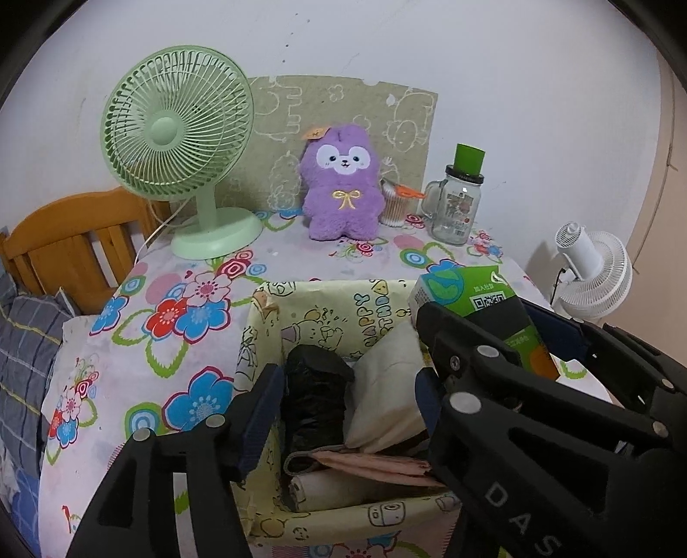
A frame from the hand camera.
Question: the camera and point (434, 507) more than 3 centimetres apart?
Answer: yes

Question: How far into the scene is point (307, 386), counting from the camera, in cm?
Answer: 17.9 centimetres

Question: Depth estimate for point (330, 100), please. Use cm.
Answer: 42.2 centimetres

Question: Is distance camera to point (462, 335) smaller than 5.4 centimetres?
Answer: no

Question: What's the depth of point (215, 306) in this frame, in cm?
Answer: 29.8 centimetres

